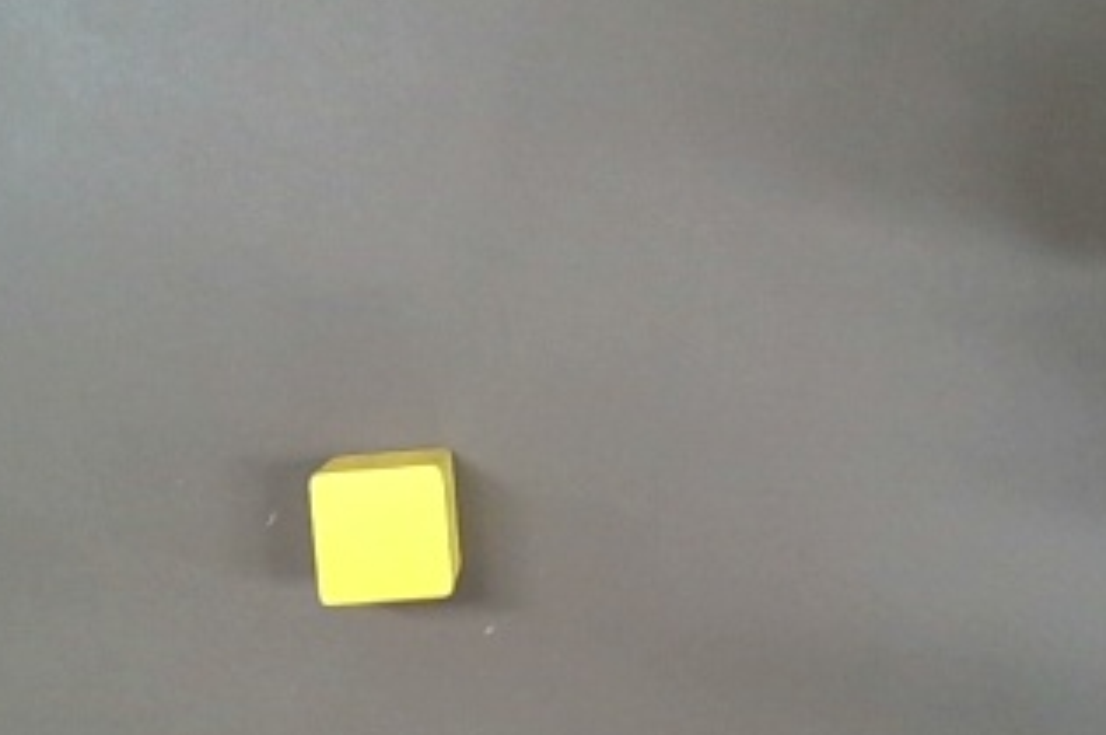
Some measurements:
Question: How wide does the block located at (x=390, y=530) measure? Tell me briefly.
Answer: Looks like 2.2 in.

